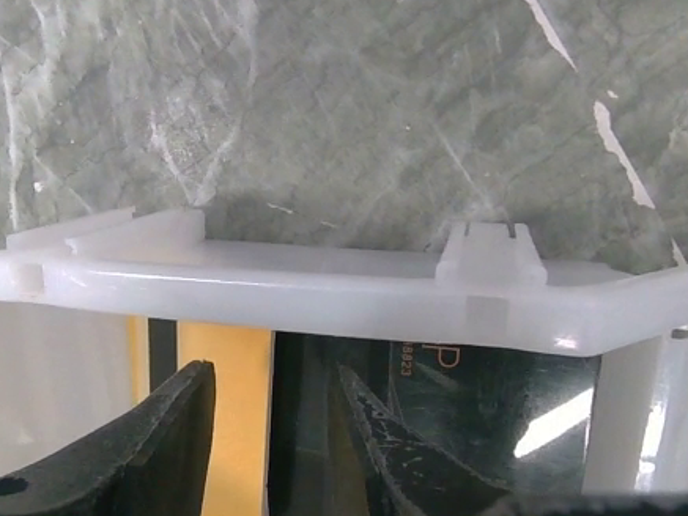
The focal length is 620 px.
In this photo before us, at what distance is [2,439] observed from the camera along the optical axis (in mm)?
142

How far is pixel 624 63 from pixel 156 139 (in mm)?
132

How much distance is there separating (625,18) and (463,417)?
0.109 meters

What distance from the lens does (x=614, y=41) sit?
0.162 m

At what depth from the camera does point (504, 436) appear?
169 mm

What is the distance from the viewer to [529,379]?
0.164m

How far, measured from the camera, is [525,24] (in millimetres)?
165

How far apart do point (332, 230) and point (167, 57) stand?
0.072 m

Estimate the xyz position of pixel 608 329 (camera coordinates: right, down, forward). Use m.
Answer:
(0.042, 0.012, 0.101)

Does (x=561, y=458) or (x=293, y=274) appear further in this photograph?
(x=561, y=458)

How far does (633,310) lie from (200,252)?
117mm

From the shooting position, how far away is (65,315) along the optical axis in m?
0.164

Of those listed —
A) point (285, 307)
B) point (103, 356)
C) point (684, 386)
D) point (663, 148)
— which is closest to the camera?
point (285, 307)

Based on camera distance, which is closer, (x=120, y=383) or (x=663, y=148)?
(x=663, y=148)

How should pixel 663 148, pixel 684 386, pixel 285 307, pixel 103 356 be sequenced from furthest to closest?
1. pixel 103 356
2. pixel 663 148
3. pixel 684 386
4. pixel 285 307

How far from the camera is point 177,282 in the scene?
111mm

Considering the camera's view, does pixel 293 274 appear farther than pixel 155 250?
No

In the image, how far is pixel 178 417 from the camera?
0.349 feet

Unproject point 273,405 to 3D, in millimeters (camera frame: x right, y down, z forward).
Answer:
(-22, 45, 184)

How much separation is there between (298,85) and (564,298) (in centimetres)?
10.9

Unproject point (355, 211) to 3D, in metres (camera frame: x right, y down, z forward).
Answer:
(0.003, -0.013, 0.184)

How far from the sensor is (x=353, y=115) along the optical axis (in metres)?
0.179

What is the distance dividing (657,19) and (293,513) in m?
0.170
